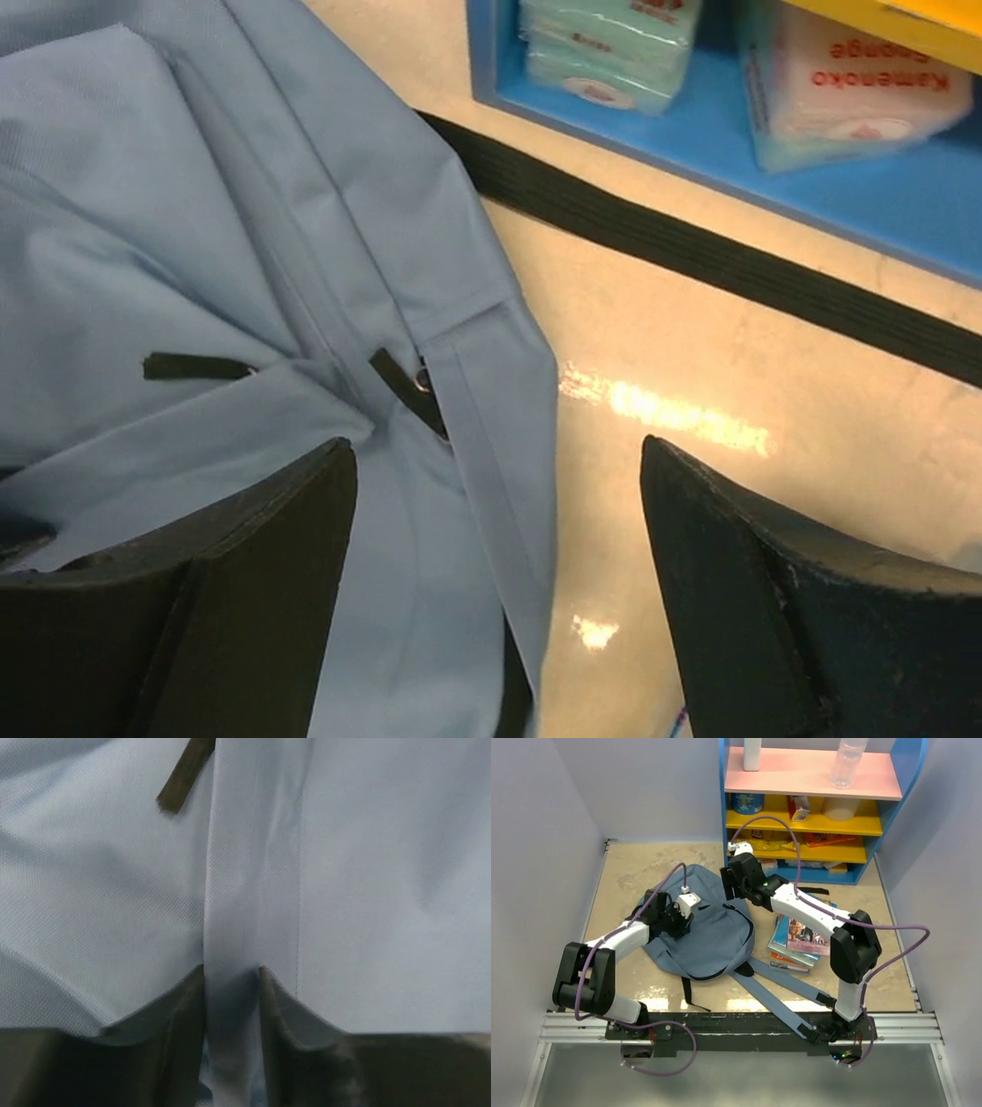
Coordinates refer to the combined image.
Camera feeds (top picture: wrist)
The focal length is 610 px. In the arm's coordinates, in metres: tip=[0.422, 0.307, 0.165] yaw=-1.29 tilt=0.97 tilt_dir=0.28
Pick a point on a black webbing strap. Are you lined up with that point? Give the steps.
Black webbing strap: at (691, 255)
Going straight down, the gripper lands at: (498, 444)
Gap right in the image: about 0.096 m
Gap up in the image: about 0.093 m
Image right, in the arm's axes = (cos(yaw), sin(yaw)) = (cos(-1.29), sin(-1.29)) = (0.277, -0.961)
Image up, in the arm's axes = (-sin(yaw), cos(yaw)) = (0.961, 0.277)
Move = gap right * image right + gap up * image up = 0.096 * (0.277, -0.961) + 0.093 * (0.961, 0.277) = (0.116, -0.066) m
New position = tip + move = (0.422, 0.307) + (0.116, -0.066) = (0.538, 0.241) m
Distance to move = sqrt(0.116^2 + (-0.066)^2) = 0.133 m
Lined up (within 0.02 m)? 0.133 >= 0.02, so no
